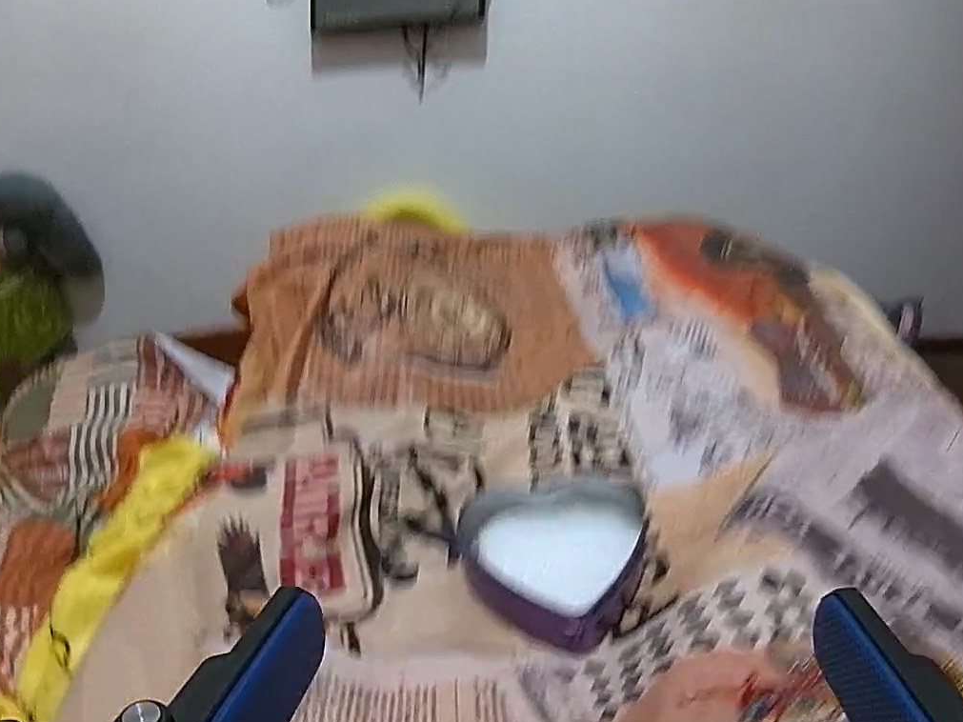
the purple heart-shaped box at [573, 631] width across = 9 cm
